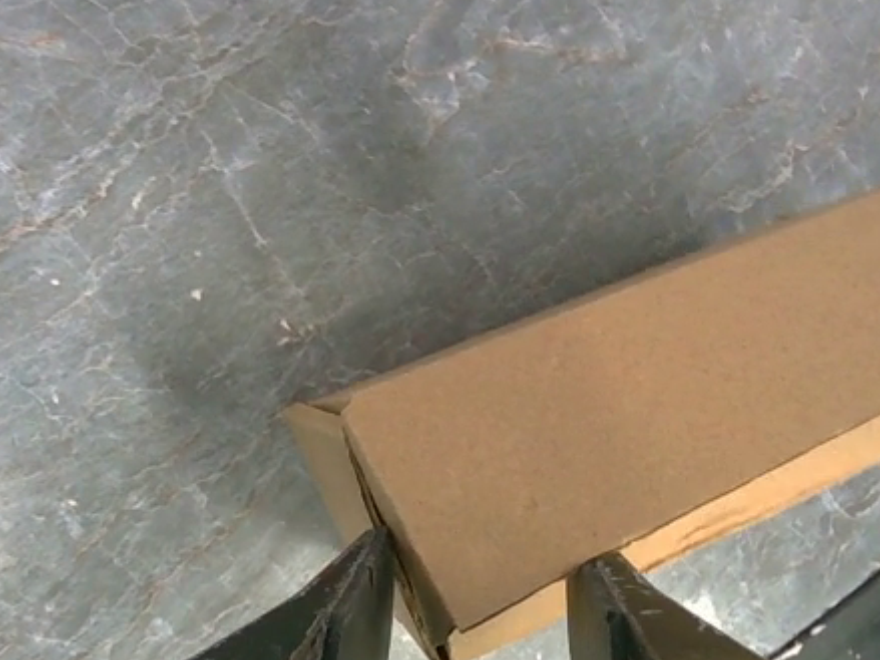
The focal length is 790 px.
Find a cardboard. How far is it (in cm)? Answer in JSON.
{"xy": [658, 414], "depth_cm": 15.3}
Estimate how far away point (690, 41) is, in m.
0.27
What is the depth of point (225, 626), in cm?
22.6
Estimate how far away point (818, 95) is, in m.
0.30
